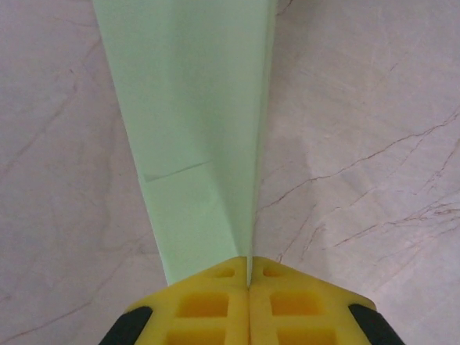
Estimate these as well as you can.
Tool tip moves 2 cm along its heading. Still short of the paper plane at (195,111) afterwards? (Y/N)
Y

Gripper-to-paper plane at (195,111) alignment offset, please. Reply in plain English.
Getting the TCP in line with the paper plane at (195,111) takes 1.9 cm to the left and 3.9 cm up.

